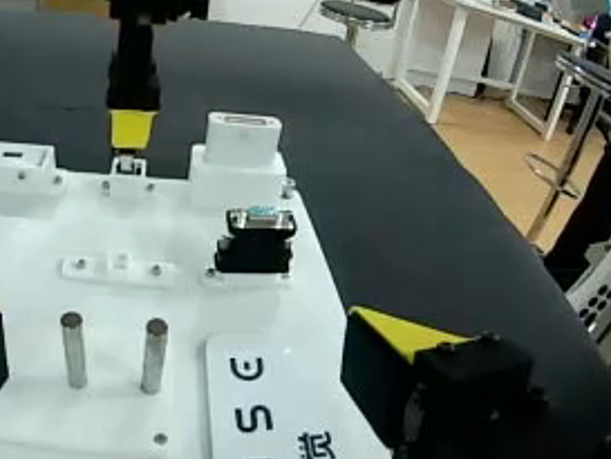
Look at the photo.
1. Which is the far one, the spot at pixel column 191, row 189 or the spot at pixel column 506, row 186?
spot at pixel column 506, row 186
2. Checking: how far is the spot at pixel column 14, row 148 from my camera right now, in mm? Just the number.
258
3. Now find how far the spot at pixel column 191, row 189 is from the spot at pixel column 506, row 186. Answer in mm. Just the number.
2301
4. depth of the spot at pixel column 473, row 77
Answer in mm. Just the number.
3214
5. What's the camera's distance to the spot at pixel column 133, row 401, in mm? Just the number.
172
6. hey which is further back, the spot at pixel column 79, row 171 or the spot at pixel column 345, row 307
spot at pixel column 79, row 171
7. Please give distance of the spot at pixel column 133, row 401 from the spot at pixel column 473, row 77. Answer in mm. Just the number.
3508
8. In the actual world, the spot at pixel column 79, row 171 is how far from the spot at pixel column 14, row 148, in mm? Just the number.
54
